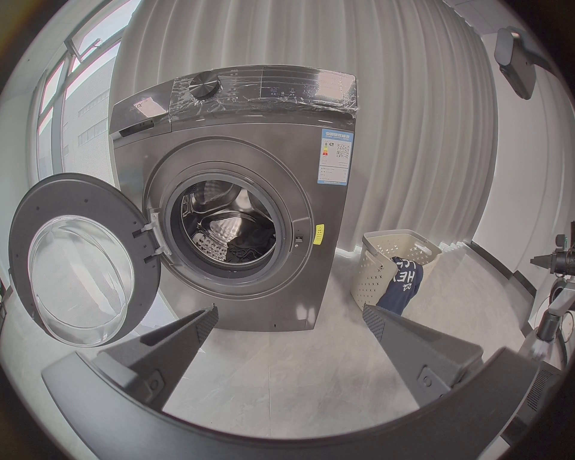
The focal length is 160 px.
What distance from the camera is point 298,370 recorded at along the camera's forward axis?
0.444m

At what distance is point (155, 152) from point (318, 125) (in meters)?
0.350

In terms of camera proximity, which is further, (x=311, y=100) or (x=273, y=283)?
(x=273, y=283)

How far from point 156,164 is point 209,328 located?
0.373 metres

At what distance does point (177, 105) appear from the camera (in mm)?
212

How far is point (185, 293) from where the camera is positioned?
45.1 centimetres

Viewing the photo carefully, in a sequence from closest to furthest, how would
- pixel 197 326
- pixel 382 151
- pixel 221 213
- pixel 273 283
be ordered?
pixel 197 326
pixel 273 283
pixel 221 213
pixel 382 151

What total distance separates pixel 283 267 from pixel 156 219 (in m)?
0.368

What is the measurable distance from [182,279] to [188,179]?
32.2cm

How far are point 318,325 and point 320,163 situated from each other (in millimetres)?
653

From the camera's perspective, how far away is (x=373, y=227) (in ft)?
3.398

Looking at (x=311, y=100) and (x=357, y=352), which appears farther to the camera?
(x=357, y=352)

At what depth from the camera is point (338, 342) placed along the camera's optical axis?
54.0cm

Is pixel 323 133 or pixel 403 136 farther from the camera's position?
pixel 403 136

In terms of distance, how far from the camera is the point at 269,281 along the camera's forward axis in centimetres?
44.0

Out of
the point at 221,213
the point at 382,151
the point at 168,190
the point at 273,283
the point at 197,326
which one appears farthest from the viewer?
the point at 382,151

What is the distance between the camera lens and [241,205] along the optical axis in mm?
628

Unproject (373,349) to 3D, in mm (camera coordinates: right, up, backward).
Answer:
(360, -500, -496)

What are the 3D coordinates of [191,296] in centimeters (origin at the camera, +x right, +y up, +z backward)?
(-33.0, -23.1, -45.9)

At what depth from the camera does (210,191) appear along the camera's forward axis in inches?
23.80

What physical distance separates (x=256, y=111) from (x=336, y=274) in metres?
0.918

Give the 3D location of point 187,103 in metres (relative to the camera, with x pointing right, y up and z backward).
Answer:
(-0.191, 0.242, -0.214)

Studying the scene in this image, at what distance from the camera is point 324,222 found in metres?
0.354
